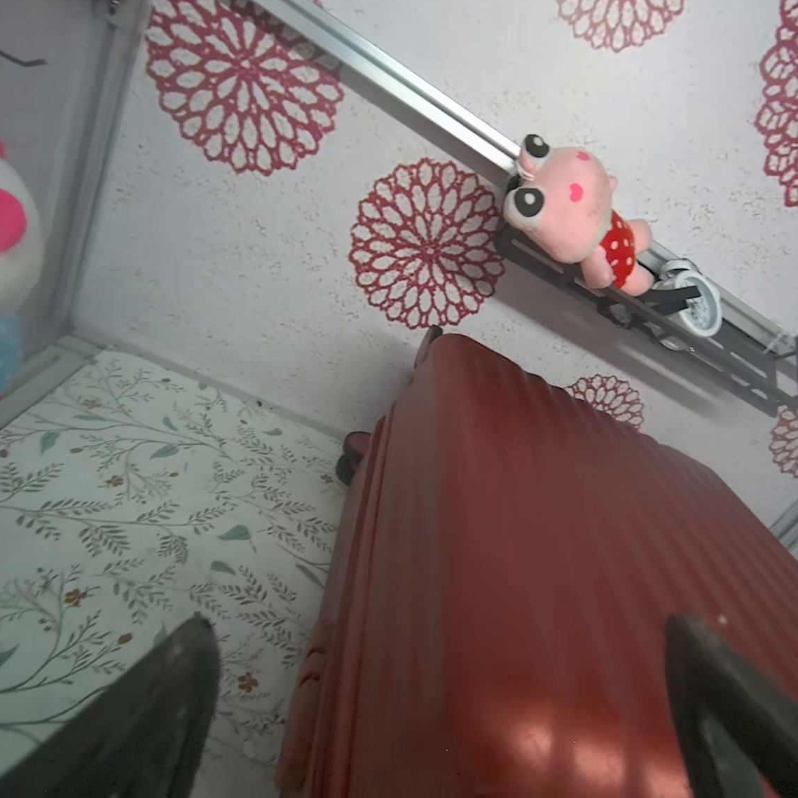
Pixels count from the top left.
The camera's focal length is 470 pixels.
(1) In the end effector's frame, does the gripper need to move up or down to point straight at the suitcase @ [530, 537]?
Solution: down
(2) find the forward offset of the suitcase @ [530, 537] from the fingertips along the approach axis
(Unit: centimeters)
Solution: 11.9 cm
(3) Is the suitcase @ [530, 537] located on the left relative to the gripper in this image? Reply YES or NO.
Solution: NO
